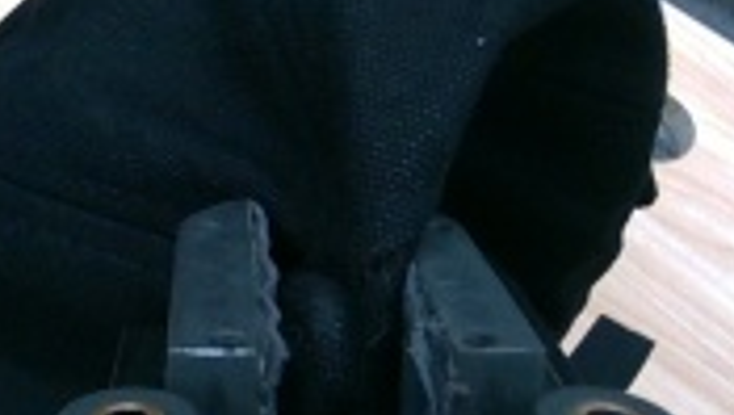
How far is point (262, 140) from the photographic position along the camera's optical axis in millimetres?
111

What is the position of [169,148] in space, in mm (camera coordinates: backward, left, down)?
(-111, 25, -7)

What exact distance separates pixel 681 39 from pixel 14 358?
48.2 cm

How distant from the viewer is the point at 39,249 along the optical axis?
0.113 m

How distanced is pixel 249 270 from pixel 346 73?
2.4cm

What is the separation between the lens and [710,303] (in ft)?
1.481

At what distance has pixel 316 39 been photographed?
0.105 meters

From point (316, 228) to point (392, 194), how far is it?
0.013 meters

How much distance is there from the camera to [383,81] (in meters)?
0.098

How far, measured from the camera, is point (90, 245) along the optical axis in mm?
112

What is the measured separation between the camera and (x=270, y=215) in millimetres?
109

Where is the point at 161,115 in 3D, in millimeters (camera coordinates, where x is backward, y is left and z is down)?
(-113, 26, -12)

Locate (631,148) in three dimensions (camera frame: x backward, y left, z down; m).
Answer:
(-0.171, -0.046, -0.010)

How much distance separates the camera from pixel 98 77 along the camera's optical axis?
0.116m

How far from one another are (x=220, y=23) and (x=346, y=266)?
40 mm

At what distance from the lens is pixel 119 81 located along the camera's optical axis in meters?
0.115
